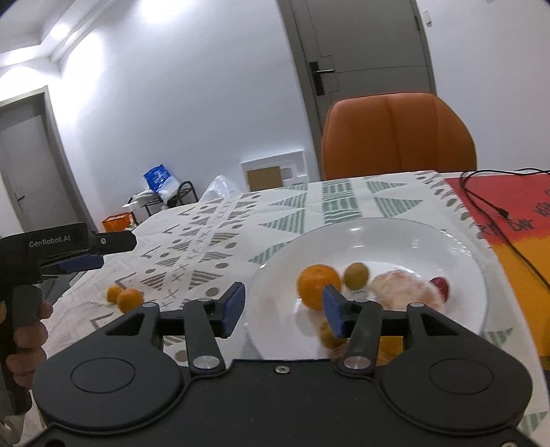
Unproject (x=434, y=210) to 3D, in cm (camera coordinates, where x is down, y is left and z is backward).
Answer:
(-2.3, -21.3, -31.5)

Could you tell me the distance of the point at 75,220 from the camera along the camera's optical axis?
2.103m

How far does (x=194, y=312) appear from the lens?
83 mm

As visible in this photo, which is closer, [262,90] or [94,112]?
[262,90]

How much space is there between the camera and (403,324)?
0.267ft

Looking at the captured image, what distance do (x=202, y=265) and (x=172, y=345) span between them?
12.9 centimetres

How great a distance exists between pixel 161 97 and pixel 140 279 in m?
1.822

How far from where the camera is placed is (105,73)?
5.067ft

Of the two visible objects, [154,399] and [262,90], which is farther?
[262,90]

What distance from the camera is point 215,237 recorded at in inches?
15.70

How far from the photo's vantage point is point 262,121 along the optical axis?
162.6 cm

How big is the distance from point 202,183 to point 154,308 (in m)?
1.987

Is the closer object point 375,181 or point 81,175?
point 375,181

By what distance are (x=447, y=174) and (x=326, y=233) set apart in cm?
34.8

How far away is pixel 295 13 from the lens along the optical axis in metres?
1.201

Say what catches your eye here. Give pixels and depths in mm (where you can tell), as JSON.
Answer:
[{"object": "round white ceramic plate", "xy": [406, 237], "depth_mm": 246}, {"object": "large orange mandarin", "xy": [318, 286]}, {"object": "small olive-yellow fruit", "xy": [356, 276], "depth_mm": 228}]

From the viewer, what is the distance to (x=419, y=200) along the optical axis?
352 millimetres

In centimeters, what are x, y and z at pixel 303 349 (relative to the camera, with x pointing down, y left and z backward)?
(9.8, -1.7, -18.8)
